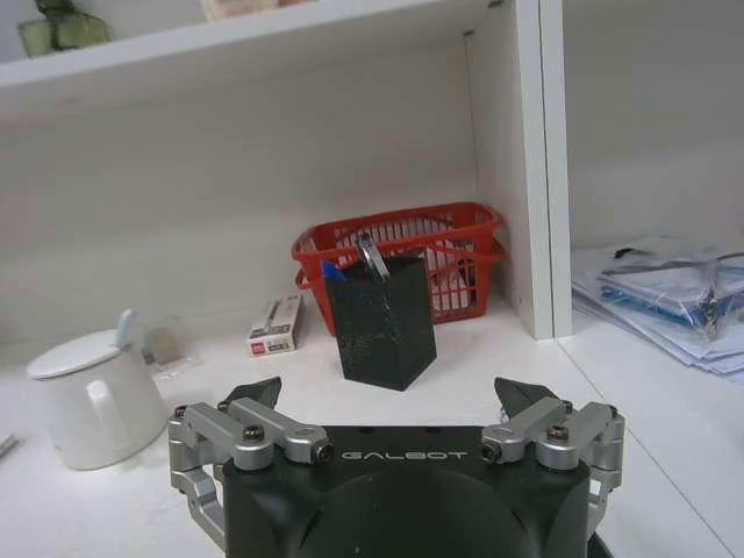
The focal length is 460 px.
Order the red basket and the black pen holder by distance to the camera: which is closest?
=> The black pen holder
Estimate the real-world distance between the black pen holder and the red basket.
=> 13.4 centimetres
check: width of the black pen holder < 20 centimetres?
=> Yes
